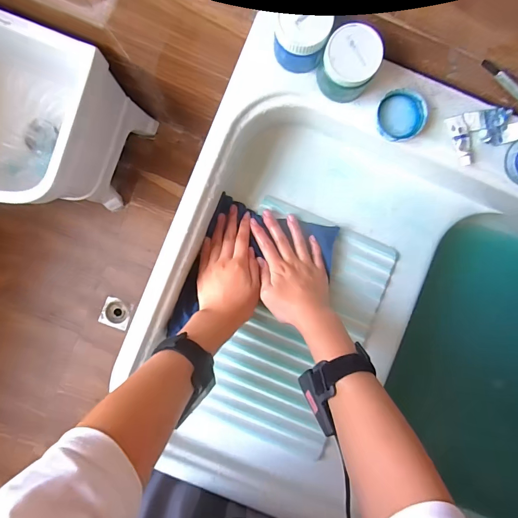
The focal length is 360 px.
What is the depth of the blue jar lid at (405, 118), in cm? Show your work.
Edge pixels: (402, 89), (402, 141)
Real size ≈ 5.9 cm
Apparent size = 141 - 89 = 52 px
Depth = focal length * real size / apparent size = 360 * 5.9 / 52 = 40.8 cm
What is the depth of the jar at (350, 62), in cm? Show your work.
Edge pixels: (367, 24), (330, 99)
Real size ≈ 9.0 cm
Apparent size = sqrt((367 - 330)^2 + (99 - 24)^2) = 84 px
Depth = focal length * real size / apparent size = 360 * 9.0 / 84 = 38.6 cm
